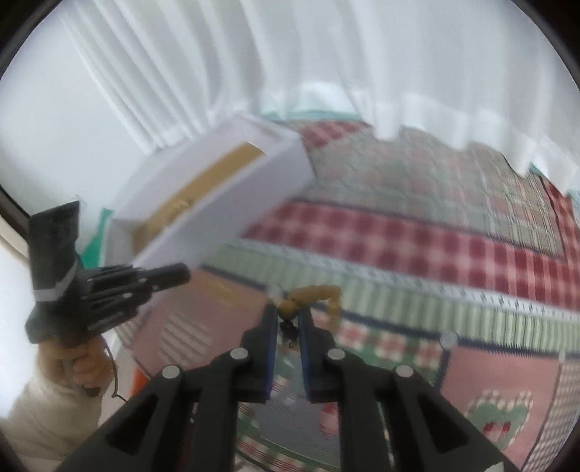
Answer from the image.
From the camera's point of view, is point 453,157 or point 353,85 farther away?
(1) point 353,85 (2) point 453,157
1
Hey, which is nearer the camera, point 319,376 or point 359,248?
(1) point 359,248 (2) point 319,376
2
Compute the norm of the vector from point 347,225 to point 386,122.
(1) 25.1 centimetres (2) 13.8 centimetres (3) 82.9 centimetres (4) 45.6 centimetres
1
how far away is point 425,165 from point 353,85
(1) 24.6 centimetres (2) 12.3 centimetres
1
